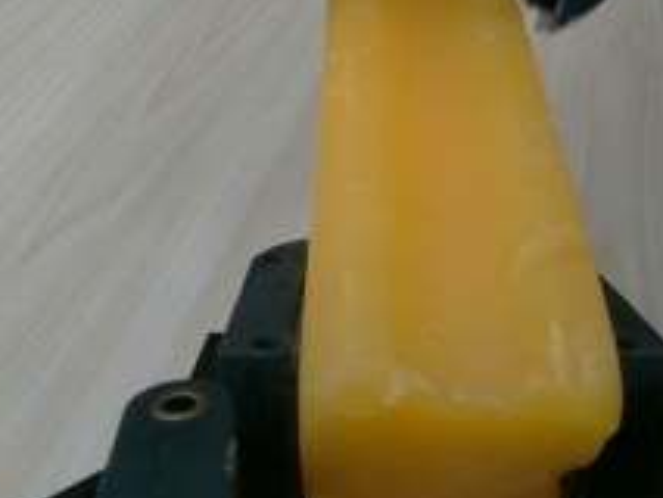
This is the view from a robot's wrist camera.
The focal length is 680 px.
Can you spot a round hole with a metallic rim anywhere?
Yes, at the lower left.
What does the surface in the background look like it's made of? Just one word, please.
Wood
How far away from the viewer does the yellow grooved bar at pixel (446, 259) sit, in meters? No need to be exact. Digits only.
0.07
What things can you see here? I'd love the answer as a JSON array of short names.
["yellow-orange grooved bar", "black gripper parts", "pale wood-grain surface"]
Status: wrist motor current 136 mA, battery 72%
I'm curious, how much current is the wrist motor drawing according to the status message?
The wrist motor is drawing 136 mA.
